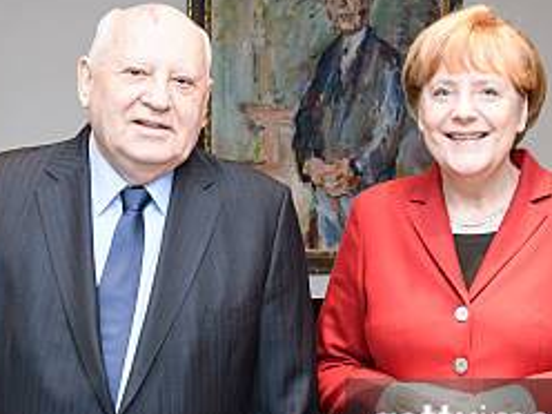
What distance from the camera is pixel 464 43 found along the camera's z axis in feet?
5.69

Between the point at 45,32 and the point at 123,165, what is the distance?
3.88 m

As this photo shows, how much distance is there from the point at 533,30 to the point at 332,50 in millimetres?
973

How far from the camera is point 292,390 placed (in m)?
1.69

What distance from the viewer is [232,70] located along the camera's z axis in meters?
5.56

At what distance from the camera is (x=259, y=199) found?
1732 mm

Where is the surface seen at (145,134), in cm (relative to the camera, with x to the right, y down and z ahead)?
(-17, -9, 162)

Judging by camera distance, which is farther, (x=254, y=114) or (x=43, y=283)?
(x=254, y=114)

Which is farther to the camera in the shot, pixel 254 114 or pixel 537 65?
pixel 254 114

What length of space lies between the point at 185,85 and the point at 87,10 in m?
3.93

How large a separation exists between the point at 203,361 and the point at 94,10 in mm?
4046

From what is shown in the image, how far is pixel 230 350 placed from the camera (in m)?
1.64

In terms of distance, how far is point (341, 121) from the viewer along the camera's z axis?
5.66 metres

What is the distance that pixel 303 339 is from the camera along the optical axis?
1.71 metres

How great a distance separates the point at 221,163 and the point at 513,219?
0.41m

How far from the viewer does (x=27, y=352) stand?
159 centimetres

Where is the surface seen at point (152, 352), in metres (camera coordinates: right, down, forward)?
(-0.16, 0.18, 1.59)

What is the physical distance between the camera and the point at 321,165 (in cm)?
564

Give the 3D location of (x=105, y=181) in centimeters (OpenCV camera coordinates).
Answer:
(-23, -3, 169)

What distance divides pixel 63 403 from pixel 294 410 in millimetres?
315

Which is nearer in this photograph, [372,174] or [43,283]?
[43,283]
